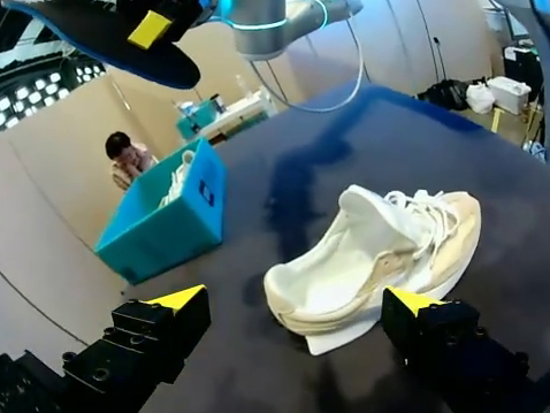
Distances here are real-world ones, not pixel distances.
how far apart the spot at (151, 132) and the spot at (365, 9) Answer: approx. 257.1 cm
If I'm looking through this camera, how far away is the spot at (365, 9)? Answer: approx. 151.1 cm
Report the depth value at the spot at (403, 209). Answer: approx. 19.5 cm
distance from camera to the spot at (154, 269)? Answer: approx. 51.3 cm
